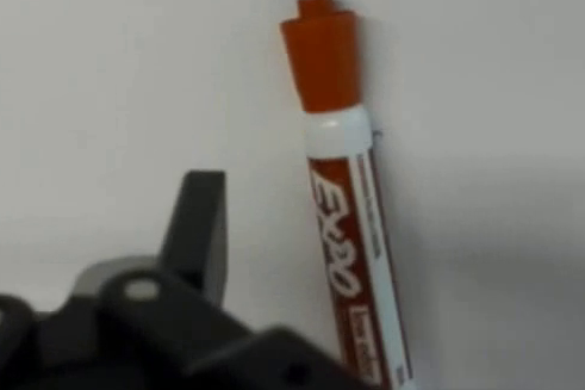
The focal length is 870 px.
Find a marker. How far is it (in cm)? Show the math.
Position in the image: (321, 31)
Edge pixels: (314, 207), (379, 196)
Span in pixels = sqrt((379 - 314)^2 + (207 - 196)^2) = 66 px
Actual span ≈ 1.6 cm
Distance = focal length * actual span / span in pixels = 870 * 1.6 / 66 = 21.1 cm
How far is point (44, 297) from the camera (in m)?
0.244
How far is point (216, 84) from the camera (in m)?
0.231
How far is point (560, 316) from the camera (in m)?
0.243
